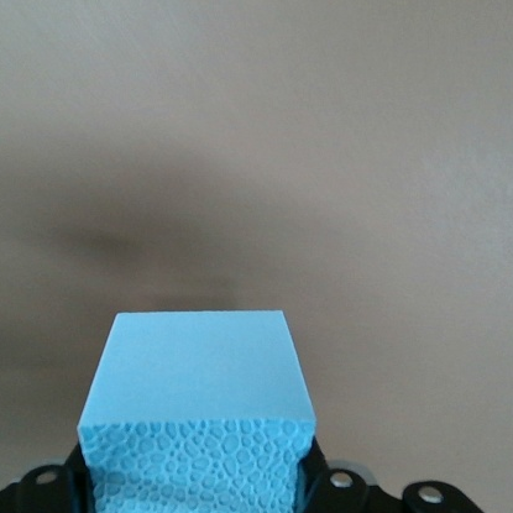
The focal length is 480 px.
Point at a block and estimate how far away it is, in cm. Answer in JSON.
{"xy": [197, 427], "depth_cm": 12.1}
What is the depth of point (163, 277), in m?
0.233
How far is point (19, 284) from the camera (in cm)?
21.8
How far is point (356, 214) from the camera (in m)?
0.244
